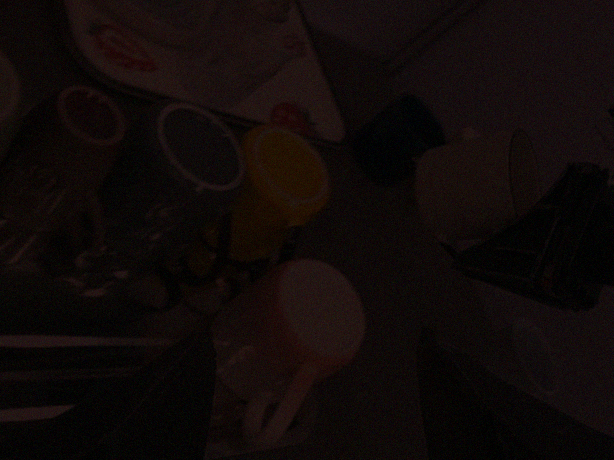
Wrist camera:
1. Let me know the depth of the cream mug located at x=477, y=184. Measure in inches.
19
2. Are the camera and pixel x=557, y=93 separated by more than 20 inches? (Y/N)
Y
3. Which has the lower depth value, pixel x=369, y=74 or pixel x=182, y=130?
pixel x=182, y=130
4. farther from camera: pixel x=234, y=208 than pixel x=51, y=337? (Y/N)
Y
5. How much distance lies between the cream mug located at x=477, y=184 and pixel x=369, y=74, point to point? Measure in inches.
19
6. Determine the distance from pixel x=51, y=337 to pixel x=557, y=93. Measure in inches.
29
